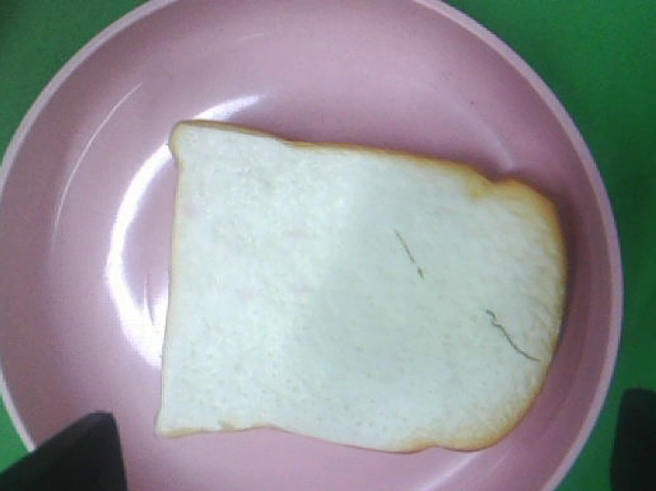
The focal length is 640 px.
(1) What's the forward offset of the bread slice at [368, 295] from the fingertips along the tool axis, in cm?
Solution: roughly 9.4 centimetres
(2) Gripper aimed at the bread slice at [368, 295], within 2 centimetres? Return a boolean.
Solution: true
